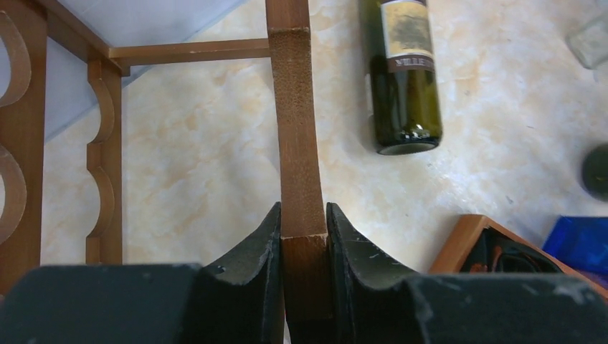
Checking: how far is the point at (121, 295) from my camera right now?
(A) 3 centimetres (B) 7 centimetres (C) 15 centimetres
(A) 3 centimetres
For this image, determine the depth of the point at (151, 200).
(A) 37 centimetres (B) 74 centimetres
(A) 37 centimetres
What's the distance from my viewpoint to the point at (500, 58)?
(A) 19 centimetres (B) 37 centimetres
(B) 37 centimetres
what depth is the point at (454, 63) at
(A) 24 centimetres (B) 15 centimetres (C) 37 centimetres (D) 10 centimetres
(C) 37 centimetres
